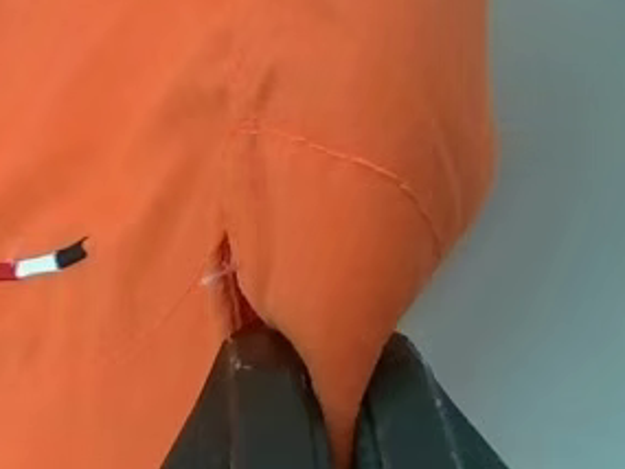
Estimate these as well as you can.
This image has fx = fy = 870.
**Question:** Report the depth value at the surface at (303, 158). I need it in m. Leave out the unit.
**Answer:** 0.079

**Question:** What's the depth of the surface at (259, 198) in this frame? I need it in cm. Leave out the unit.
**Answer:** 8.0

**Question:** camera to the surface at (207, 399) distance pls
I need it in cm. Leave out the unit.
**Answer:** 7.2

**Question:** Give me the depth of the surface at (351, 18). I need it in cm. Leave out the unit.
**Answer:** 8.1

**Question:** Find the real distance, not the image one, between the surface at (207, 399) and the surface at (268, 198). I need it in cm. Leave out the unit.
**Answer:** 1.9

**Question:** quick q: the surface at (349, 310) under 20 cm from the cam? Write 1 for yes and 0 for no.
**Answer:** 1

